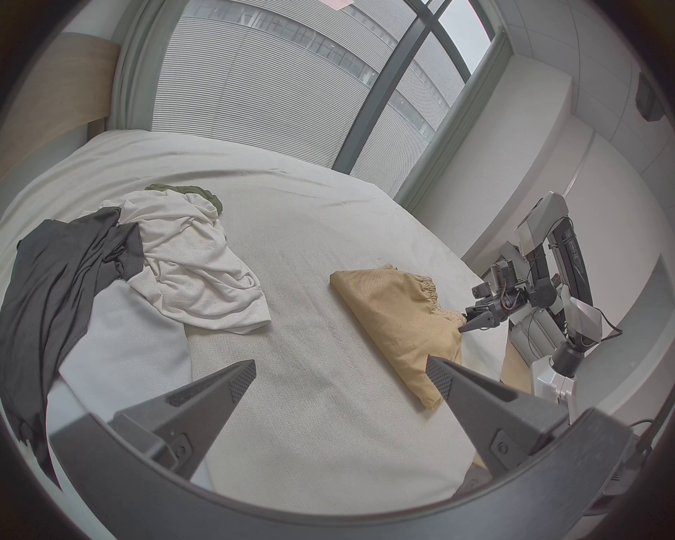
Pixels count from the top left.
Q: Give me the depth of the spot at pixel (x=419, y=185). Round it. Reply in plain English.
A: It's about 65 inches away.
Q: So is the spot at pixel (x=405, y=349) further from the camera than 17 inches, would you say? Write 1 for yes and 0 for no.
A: 0
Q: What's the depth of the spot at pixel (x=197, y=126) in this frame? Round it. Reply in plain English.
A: Approximately 27 inches.
